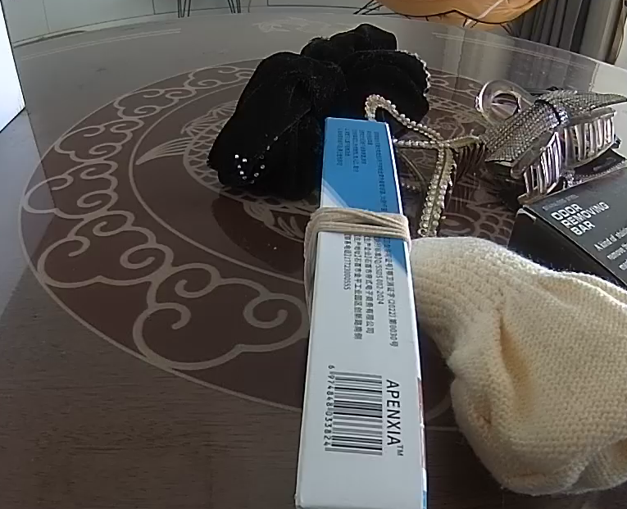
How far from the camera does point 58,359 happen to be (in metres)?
0.143

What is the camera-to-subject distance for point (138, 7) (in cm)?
243.5

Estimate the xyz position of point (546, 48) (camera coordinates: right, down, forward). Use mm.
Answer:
(293, -283, 565)

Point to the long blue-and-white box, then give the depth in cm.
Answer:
(360, 356), 9.6 cm

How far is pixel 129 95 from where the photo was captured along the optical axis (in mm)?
320

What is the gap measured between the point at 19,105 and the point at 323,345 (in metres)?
0.327

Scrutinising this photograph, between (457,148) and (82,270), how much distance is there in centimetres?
16.2

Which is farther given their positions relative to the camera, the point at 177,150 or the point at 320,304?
the point at 177,150

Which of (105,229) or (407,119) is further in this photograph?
(407,119)

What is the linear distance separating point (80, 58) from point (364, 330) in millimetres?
433

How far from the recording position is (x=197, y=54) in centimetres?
39.4

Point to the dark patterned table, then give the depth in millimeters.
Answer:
[120, 455], 119 millimeters

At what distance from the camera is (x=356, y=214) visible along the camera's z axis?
5.11 inches

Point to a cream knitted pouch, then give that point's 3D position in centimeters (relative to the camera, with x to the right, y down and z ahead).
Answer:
(547,365), at (5.1, 2.1, 10.0)

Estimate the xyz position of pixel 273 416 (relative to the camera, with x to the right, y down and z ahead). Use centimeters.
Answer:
(-1.1, 4.4, 13.2)

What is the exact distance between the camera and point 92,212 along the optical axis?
0.680ft

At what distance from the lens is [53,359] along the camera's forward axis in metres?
0.143

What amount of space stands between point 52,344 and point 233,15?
1.581ft

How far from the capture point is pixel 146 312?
161mm

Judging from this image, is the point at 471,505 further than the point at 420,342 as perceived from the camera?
No
